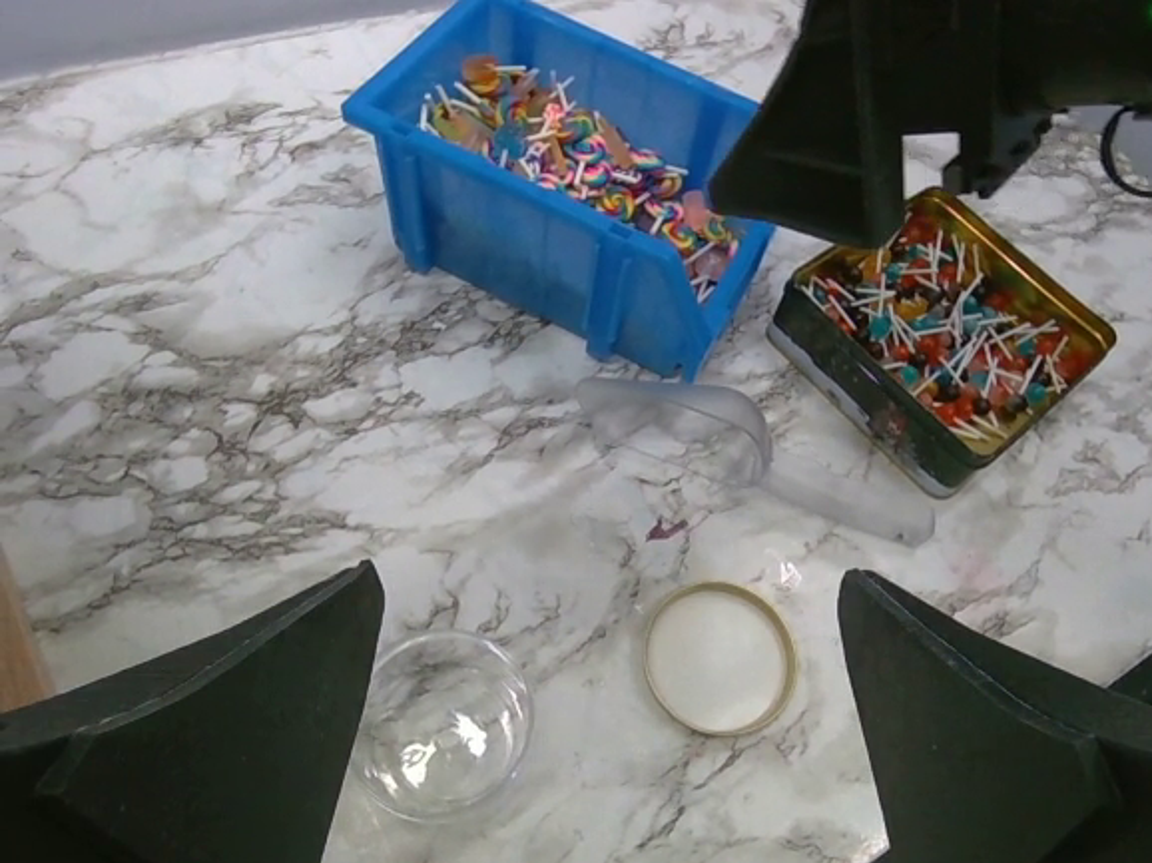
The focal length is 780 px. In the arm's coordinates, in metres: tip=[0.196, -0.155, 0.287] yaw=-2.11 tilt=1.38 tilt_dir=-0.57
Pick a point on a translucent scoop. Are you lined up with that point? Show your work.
Translucent scoop: at (706, 429)
Spot straight below the gripper: (546, 788)
Offset right in the picture ~ 0.088 m
Offset up in the picture ~ 0.215 m
Picture right, in the arm's axes = (cos(yaw), sin(yaw)) = (cos(-2.11), sin(-2.11)) = (-0.513, -0.858)
Picture up, in the arm's axes = (-sin(yaw), cos(yaw)) = (0.858, -0.513)
Move = offset right * picture right + offset up * picture up = 0.088 * (-0.513, -0.858) + 0.215 * (0.858, -0.513) = (0.139, -0.186) m
Goal = tip + move = (0.196, -0.155) + (0.139, -0.186) = (0.335, -0.341) m
Length of the move = sqrt(0.139**2 + (-0.186)**2) = 0.232 m
Lined up (within 0.02 m)? 0.232 >= 0.02, so no
